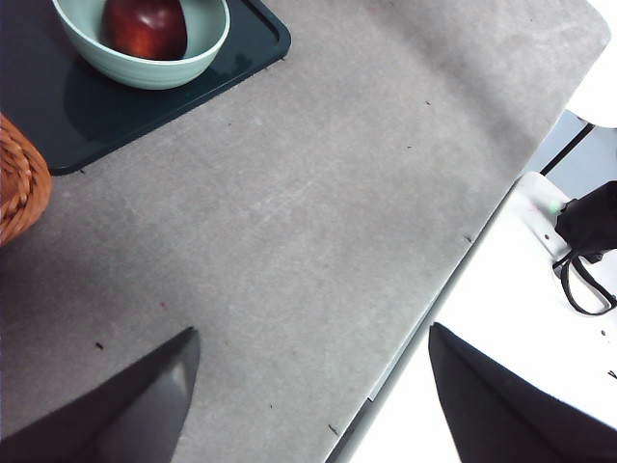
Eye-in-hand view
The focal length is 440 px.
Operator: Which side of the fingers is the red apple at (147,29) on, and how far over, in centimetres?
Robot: Left by 12.0 cm.
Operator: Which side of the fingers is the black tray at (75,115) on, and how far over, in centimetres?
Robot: Left by 17.4 cm.
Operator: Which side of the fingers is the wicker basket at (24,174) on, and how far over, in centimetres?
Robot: Left by 15.4 cm.
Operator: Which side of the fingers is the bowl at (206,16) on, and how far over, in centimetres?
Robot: Left by 8.9 cm.
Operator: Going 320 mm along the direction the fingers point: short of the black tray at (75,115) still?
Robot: No.
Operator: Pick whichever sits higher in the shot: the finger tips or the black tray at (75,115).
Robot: The black tray at (75,115).
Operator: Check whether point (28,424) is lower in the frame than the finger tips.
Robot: Yes.
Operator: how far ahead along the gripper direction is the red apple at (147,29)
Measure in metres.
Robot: 0.237 m.
